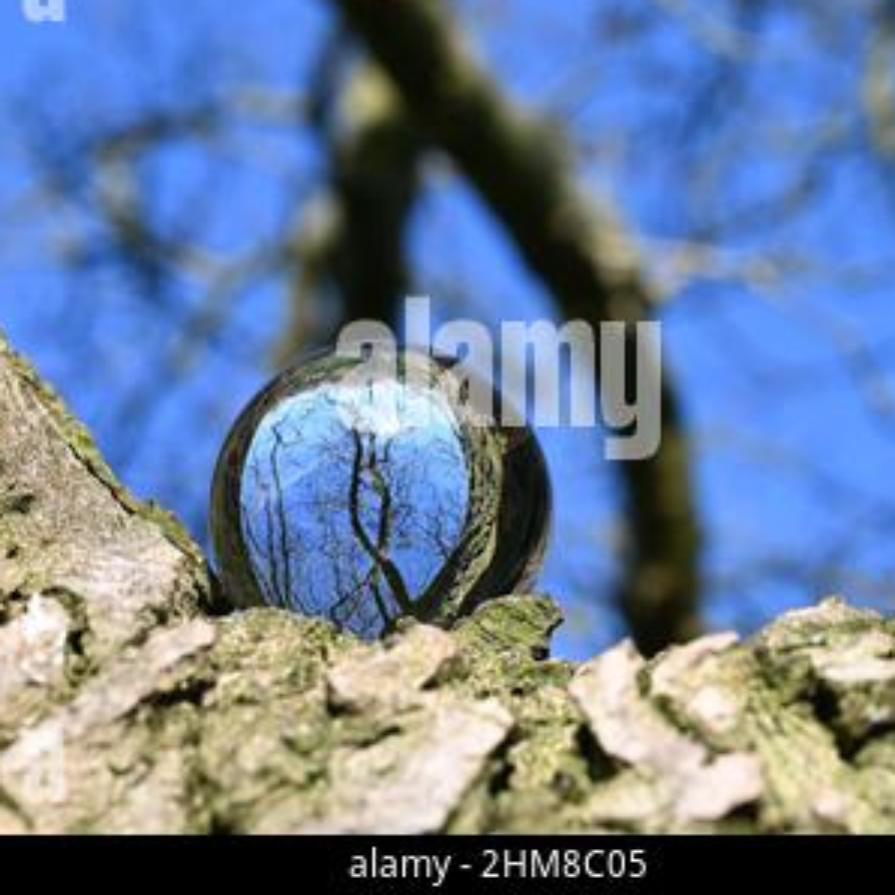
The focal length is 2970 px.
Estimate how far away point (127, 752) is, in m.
0.592
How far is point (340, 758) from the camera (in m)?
0.590
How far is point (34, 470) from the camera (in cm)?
68.2
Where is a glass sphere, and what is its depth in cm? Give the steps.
Location: (376, 494)
Edges: (211, 503), (548, 485)
Size in pixels = sqrt((548 - 211)**2 + (503 - 485)**2) = 337 px
True size ~ 8.0 cm
Depth = focal length * true size / size in pixels = 2970 * 8.0 / 337 = 70.5 cm
